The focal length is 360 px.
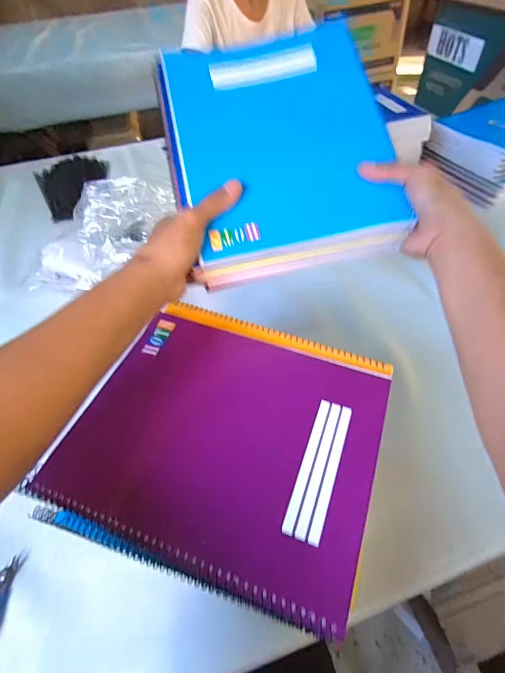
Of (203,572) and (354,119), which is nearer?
(203,572)

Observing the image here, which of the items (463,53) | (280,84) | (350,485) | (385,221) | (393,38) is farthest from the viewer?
(393,38)

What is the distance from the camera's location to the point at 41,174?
3.189ft

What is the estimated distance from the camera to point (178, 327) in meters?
0.376

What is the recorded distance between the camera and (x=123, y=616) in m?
0.364

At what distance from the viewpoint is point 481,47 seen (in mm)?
934

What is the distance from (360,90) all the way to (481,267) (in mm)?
222

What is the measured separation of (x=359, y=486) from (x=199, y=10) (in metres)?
1.218

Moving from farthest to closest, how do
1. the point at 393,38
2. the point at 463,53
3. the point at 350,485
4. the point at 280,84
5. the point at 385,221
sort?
the point at 393,38, the point at 463,53, the point at 280,84, the point at 385,221, the point at 350,485

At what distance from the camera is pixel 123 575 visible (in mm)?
385

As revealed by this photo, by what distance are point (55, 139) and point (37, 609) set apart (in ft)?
9.077

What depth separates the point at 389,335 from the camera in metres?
0.543

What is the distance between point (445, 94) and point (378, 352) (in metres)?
0.961

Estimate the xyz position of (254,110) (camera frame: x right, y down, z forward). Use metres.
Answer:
(0.003, -0.243, 0.384)

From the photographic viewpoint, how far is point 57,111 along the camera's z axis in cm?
186.4

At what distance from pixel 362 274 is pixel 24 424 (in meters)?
0.489

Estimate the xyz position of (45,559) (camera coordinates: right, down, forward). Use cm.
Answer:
(-22.9, 24.6, 39.5)

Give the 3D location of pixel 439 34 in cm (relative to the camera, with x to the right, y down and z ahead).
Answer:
(53.1, -85.7, 101.6)

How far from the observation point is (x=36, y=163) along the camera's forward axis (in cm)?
99.6

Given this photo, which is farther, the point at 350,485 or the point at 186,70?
the point at 186,70

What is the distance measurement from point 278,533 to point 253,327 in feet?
0.657

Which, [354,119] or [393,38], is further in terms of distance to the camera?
[393,38]

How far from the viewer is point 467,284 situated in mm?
292
